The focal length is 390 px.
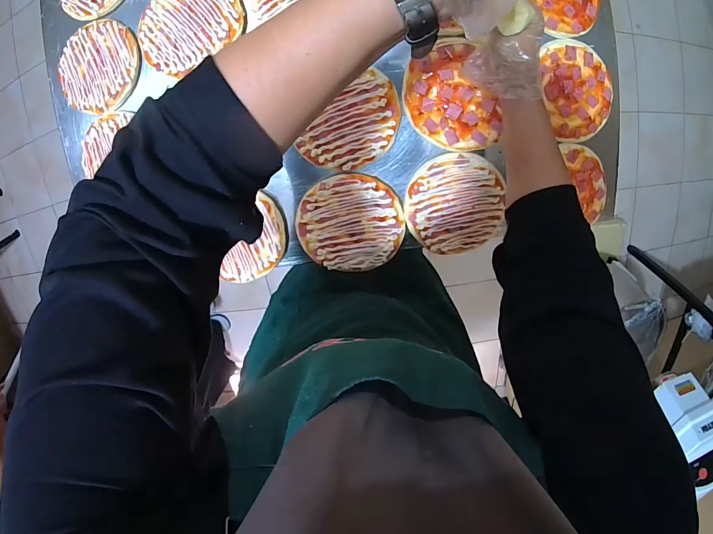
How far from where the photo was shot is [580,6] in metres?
0.372

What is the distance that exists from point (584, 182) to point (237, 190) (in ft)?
1.718

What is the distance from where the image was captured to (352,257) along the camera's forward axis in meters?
0.555

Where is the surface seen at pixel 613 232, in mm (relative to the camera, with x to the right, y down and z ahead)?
(1015, -118, 1262)

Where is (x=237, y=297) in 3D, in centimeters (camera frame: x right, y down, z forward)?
(-46.0, 12.3, 144.6)

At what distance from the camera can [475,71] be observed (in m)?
0.358

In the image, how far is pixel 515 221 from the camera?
362 millimetres

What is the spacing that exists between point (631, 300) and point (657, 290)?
63.9 centimetres

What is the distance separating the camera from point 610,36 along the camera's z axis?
404 mm

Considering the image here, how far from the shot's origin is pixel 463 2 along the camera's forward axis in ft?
0.522

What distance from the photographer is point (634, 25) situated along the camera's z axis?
2.977 ft

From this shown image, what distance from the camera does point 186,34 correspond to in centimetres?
40.2

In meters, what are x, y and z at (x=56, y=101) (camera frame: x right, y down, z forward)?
(-0.484, -0.267, 0.438)

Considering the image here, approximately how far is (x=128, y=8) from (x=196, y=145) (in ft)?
1.530

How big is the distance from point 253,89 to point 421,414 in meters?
0.198

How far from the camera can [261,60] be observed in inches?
6.21
